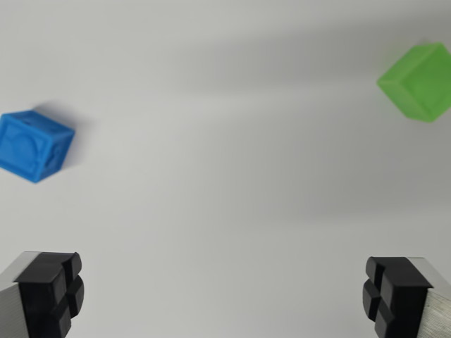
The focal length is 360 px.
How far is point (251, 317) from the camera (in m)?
0.46
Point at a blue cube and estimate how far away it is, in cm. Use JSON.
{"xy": [34, 146], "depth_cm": 35.9}
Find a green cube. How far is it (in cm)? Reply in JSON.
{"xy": [418, 82], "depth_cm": 34.0}
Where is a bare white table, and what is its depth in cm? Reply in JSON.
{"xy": [225, 183], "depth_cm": 41.8}
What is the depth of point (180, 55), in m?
0.38
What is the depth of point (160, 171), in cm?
41.5
